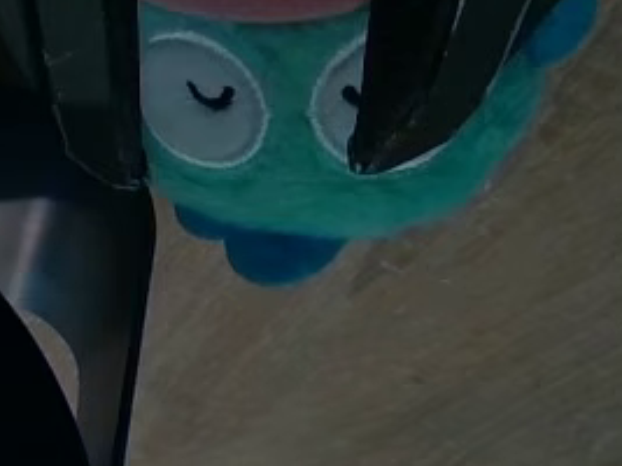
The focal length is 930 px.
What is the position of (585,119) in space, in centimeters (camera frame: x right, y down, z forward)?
(5.1, -2.1, 18.8)

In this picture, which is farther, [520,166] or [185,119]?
[520,166]

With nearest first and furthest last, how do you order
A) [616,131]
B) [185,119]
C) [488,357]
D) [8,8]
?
[8,8] → [185,119] → [616,131] → [488,357]

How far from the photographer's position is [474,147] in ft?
0.48

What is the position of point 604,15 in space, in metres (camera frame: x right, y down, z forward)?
(0.048, -0.036, 0.167)

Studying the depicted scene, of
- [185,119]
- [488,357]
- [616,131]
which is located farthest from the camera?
[488,357]

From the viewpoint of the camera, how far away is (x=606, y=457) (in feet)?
1.07

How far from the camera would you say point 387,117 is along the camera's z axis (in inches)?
3.98

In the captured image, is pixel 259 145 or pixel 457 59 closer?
pixel 457 59

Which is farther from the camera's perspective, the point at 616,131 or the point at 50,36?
the point at 616,131

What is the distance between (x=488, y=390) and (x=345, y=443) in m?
0.06

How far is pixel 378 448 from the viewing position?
0.32m

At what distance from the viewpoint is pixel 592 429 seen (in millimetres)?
305

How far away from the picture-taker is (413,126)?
0.319 ft

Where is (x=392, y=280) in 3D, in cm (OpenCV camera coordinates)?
(1.9, 1.2, 23.2)

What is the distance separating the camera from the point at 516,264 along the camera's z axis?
0.747 feet

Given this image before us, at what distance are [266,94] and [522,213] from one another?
94mm

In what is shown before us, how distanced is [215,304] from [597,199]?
0.09m

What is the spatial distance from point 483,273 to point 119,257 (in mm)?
87

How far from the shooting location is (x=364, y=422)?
301 millimetres

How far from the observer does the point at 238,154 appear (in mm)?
140

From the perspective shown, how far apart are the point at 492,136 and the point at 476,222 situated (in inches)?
2.72
